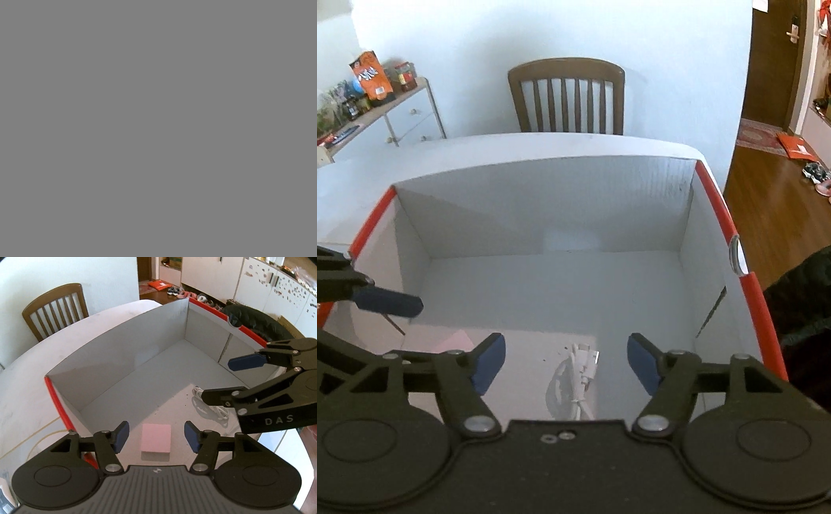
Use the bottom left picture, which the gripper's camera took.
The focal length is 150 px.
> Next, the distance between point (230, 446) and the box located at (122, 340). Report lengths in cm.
20.0
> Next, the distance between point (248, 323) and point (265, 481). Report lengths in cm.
55.2
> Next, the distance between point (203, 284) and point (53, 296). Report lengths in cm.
190.8
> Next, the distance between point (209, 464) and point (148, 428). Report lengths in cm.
15.7
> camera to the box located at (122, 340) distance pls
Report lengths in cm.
21.5
